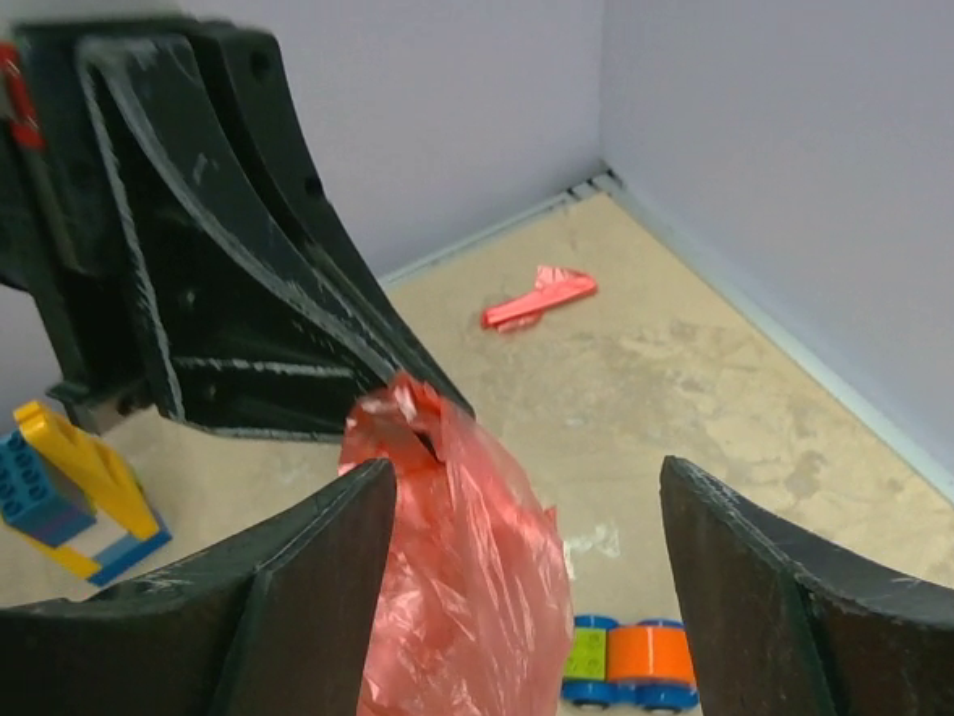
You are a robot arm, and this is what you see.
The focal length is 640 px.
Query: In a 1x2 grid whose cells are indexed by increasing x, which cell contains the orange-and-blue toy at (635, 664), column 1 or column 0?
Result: column 1
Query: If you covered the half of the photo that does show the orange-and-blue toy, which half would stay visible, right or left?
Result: left
